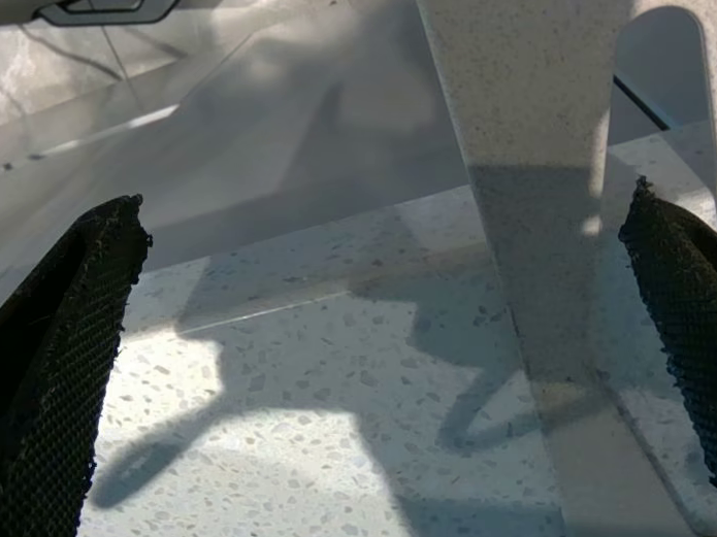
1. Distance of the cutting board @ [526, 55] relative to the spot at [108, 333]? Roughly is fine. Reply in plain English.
Roughly 90 millimetres.
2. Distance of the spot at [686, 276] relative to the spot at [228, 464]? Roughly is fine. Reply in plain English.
Roughly 139 millimetres.
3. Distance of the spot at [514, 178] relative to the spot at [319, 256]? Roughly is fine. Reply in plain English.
Roughly 59 millimetres.
